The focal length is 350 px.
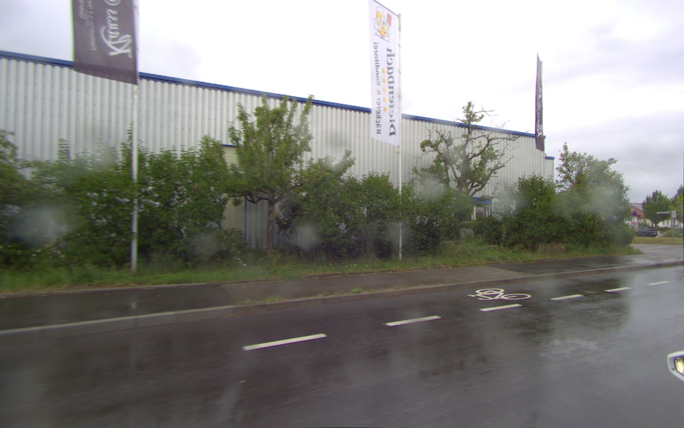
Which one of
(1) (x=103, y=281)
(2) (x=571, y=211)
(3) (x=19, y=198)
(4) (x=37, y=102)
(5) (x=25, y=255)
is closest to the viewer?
(1) (x=103, y=281)

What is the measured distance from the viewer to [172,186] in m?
8.65

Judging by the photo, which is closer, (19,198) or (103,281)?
(103,281)

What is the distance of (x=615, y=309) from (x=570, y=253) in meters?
4.06

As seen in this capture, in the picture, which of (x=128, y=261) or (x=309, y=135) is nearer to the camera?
(x=128, y=261)

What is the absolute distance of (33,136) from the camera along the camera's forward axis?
10.2 m

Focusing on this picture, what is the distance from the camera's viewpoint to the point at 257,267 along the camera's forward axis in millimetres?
8832

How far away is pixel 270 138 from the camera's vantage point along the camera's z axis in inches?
398

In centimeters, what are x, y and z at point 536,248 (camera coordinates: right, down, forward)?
(746, 118, 1363)

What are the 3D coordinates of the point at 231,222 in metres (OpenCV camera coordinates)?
(-4.05, 0.20, 12.49)

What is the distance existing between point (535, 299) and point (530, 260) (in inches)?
92.3

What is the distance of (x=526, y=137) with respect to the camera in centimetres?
1851

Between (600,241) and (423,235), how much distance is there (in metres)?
10.2

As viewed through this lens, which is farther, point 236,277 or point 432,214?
point 432,214

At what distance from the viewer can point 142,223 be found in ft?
29.8

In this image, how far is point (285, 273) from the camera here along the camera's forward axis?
7.95 m

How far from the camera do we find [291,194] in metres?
9.73

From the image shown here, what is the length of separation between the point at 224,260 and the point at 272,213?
8.36 feet

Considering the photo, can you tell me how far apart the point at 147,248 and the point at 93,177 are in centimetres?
257

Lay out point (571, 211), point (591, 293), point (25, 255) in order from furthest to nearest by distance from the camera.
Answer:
1. point (591, 293)
2. point (571, 211)
3. point (25, 255)

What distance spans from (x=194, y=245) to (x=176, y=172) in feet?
6.23

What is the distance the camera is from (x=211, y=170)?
10073mm

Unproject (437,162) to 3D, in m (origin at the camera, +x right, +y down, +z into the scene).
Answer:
(3.78, -2.11, 14.29)
